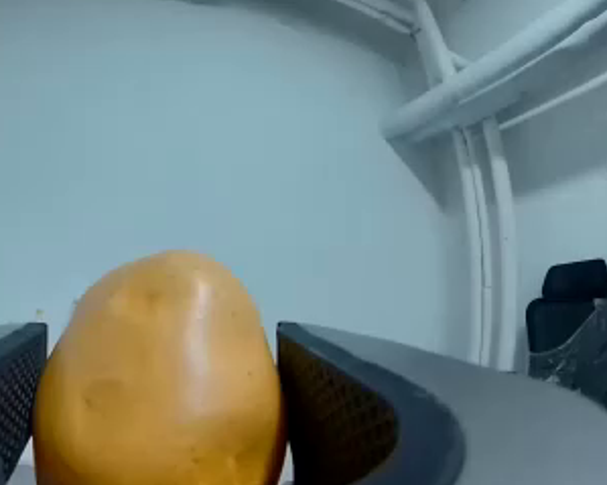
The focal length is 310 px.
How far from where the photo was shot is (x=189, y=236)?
129.6 centimetres

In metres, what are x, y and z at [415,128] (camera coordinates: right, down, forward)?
(0.741, -0.677, 1.980)

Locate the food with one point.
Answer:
[163, 410]

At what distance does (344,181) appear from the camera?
5.999 ft

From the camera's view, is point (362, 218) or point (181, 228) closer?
point (181, 228)

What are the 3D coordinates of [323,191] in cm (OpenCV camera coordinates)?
(11.6, -27.1, 173.8)

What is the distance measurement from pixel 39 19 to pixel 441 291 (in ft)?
9.742

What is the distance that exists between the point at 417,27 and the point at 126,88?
204.2 centimetres

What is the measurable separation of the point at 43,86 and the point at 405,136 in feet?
7.214

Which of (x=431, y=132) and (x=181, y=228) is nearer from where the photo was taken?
(x=181, y=228)

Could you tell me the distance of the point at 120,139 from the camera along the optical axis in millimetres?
1134

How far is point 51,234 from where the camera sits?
0.944m

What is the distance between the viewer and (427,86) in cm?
218.3

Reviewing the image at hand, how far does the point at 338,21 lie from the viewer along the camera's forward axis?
2.055 m

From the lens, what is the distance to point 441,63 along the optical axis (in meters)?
1.665

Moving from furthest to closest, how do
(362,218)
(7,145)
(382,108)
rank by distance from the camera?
(382,108), (362,218), (7,145)

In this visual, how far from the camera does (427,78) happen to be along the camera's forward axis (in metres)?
2.011

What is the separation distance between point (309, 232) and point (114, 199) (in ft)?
3.224
